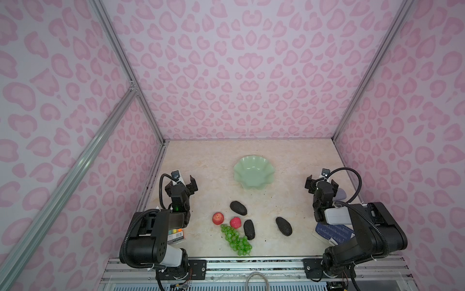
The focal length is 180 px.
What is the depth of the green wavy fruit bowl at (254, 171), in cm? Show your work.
Endpoints: (233, 171), (274, 171)
Real span ~ 22.9 cm
Apparent span = 274 - 233 = 41 px
Depth = focal length * real span / apparent span = 180 * 22.9 / 41 = 100.5 cm
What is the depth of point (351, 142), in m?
1.108
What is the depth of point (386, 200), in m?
0.863
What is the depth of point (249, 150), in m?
1.175
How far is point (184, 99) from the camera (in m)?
1.039
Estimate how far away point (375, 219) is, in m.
0.520
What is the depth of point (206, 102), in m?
1.057
